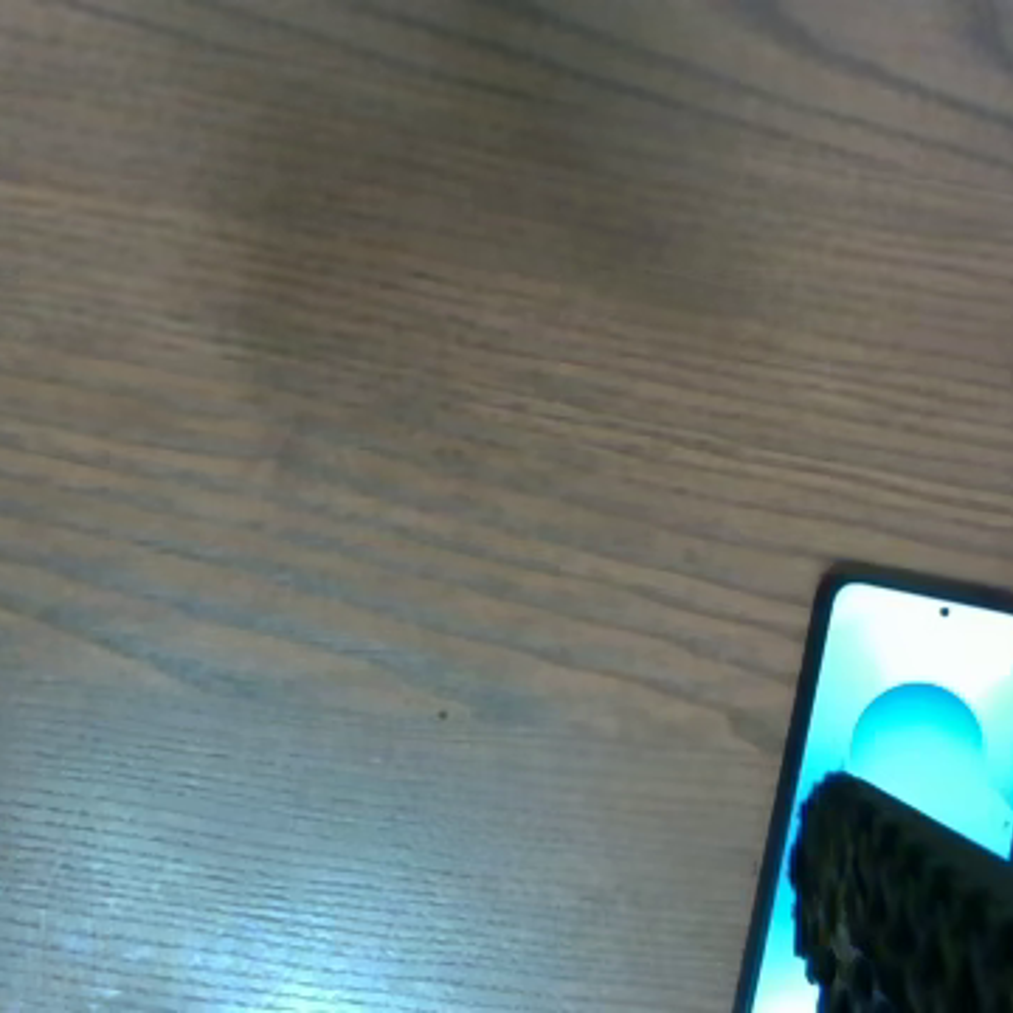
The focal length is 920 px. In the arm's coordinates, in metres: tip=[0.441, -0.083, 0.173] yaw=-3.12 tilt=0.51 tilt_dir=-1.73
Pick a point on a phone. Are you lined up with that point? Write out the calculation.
Phone: pixel (921, 699)
Where the gripper would land: (320, 649)
Offset right in the picture ≈ 0.184 m
Offset up in the picture ≈ -0.013 m
Picture right, in the arm's axes = (cos(yaw), sin(yaw)) = (cos(-3.12), sin(-3.12)) = (-1.000, -0.022)
Picture up, in the arm's axes = (-sin(yaw), cos(yaw)) = (0.022, -1.000)
Move = offset right × picture right + offset up × picture up = 0.184 × (-1.000, -0.022) + (-0.013) × (0.022, -1.000) = (-0.184, 0.009) m
Target = tip + move = (0.441, -0.083) + (-0.184, 0.009) = (0.257, -0.074) m
Length of the move = √((-0.184)² + 0.009²) = 0.184 m
Lined up (within 0.02 m)? 0.184 ≥ 0.02, so no
